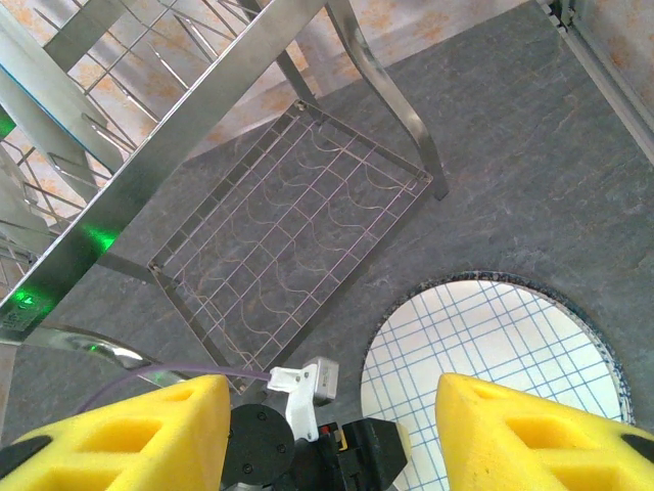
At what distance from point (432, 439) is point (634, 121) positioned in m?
0.480

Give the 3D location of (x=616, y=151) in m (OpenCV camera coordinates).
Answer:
(0.355, -0.112, 0.491)

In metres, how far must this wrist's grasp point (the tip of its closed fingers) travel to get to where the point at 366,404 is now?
0.411

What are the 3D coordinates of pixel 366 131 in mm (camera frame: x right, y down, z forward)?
(57, -181, 652)

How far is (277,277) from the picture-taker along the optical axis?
0.582 meters

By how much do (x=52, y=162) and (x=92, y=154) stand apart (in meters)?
0.023

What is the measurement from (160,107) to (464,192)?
51.9cm

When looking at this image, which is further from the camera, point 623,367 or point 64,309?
point 64,309

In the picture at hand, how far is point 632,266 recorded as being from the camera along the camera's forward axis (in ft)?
1.446

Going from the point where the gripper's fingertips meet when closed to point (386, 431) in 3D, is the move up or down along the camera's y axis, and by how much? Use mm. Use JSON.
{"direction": "down", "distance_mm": 139}

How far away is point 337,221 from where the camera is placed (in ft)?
1.890

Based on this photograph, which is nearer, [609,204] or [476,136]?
[609,204]

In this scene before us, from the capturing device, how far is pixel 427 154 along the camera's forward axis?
0.469 m

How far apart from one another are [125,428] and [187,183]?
75.4 centimetres

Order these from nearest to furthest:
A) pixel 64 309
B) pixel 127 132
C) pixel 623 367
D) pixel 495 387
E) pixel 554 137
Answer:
1. pixel 495 387
2. pixel 623 367
3. pixel 554 137
4. pixel 127 132
5. pixel 64 309

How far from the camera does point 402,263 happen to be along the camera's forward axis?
544mm

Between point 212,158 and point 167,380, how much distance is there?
47.5 cm

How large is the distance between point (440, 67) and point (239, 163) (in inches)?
14.19

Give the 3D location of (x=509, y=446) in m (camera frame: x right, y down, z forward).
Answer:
(0.027, 0.031, 0.060)

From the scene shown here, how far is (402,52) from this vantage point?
26.37 inches

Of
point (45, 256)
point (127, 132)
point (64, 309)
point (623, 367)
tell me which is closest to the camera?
point (45, 256)

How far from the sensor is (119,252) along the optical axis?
0.773 metres

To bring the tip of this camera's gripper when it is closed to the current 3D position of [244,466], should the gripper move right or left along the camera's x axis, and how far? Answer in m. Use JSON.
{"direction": "left", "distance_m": 0.058}

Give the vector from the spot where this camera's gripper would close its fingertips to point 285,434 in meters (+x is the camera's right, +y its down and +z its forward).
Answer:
(-0.034, 0.105, 0.198)

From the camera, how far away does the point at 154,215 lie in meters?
0.773

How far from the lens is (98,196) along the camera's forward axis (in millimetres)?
250

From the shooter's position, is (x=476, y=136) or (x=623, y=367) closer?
(x=623, y=367)
